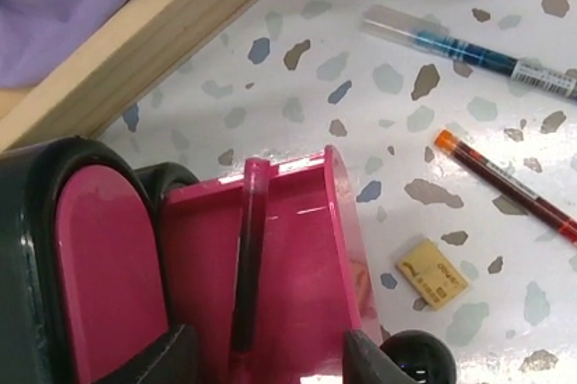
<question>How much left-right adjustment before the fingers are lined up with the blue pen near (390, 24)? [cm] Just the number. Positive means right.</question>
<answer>6.0</answer>
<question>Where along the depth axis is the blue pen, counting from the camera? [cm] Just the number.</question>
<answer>29.3</answer>
